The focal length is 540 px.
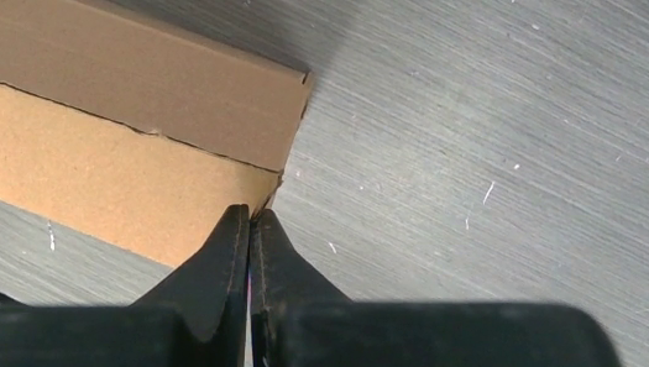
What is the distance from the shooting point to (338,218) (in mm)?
393

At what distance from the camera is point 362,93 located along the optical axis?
14.16 inches

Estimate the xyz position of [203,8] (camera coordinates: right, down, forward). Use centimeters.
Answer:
(-8.0, -11.6, 34.0)

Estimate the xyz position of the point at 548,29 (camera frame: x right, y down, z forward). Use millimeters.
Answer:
(138, -97, 345)

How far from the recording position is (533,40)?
1.139 feet

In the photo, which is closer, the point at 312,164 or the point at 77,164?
the point at 77,164

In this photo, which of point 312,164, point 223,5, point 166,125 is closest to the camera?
point 166,125

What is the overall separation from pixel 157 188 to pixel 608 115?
1.015 feet

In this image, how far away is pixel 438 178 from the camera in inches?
14.99

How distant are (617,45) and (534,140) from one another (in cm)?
7.5

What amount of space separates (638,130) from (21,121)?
363 mm

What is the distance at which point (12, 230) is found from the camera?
400 millimetres

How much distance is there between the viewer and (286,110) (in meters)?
0.17

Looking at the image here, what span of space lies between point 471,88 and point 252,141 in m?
0.23

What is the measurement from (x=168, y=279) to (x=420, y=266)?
1.089ft

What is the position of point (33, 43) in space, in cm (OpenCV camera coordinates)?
(-9.7, -4.7, 16.5)

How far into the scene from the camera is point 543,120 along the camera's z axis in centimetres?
36.6

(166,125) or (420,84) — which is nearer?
(166,125)

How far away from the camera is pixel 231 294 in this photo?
3.31 inches

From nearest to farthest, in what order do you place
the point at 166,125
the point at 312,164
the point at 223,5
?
the point at 166,125 → the point at 223,5 → the point at 312,164

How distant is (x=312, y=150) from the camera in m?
0.37

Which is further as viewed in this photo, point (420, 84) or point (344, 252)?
point (344, 252)

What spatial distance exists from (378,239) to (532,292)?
0.12 meters
